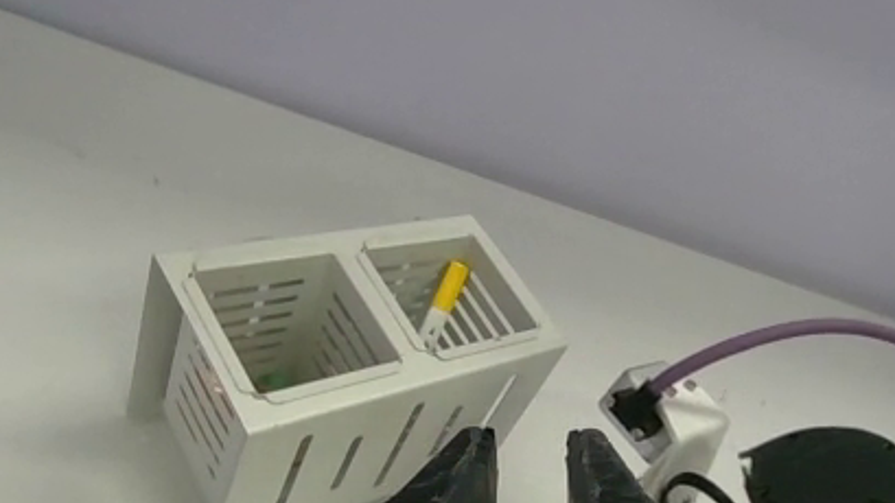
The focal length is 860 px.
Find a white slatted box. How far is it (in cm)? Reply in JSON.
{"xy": [300, 392], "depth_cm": 37.9}
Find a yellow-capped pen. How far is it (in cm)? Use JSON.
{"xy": [456, 276], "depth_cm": 50.7}
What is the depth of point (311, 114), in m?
0.74
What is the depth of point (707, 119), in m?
0.78
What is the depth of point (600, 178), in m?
0.81
